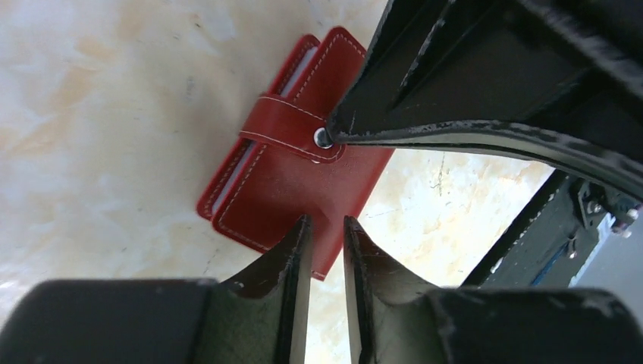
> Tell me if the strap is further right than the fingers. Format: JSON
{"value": false}
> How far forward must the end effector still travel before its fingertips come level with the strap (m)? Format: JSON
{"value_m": 0.026}
